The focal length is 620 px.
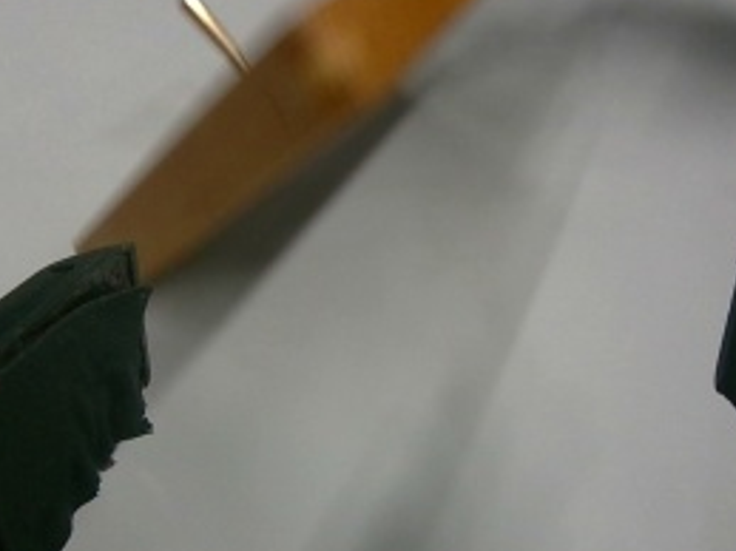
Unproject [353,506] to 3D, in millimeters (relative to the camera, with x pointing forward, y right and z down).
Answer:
(154, -3, 57)

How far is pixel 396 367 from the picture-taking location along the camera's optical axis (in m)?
0.18

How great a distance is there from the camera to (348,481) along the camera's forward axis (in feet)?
0.52

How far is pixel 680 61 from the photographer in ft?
1.12

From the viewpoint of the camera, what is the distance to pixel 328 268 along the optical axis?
20.4 cm

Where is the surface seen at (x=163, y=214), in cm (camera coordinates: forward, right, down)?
(16.1, -5.4, -1.6)

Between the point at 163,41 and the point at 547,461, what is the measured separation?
240mm

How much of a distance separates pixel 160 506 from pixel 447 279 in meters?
0.11

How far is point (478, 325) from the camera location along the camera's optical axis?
197mm

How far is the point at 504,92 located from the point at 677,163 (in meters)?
0.09

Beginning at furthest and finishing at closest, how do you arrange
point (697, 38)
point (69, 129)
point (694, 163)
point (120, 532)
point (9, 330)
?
point (697, 38)
point (694, 163)
point (69, 129)
point (120, 532)
point (9, 330)

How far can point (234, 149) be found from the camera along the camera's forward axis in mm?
137

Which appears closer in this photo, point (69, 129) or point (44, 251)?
point (44, 251)

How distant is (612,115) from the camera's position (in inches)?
11.56

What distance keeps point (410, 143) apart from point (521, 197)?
0.167 ft

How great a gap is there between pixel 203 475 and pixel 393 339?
0.07m

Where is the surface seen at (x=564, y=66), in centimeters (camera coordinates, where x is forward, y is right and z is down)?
(31.8, 10.3, -11.0)

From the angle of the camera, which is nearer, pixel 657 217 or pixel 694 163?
pixel 657 217

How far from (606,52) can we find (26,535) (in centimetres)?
35.4

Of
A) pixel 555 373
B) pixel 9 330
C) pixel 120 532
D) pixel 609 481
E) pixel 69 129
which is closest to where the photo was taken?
pixel 9 330

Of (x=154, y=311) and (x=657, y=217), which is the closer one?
(x=154, y=311)

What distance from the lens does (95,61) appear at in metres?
0.26

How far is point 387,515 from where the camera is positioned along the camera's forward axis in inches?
6.04
